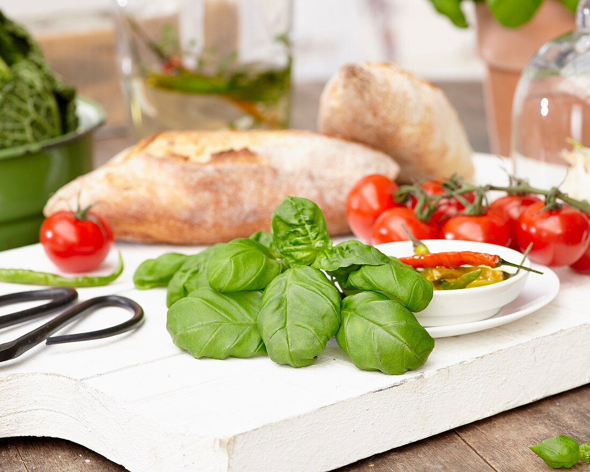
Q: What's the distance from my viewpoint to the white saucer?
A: 57.0 centimetres
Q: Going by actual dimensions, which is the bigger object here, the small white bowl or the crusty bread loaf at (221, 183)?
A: the crusty bread loaf
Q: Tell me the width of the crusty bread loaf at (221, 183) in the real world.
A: 7.3 centimetres
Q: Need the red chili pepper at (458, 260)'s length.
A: 7.4 centimetres
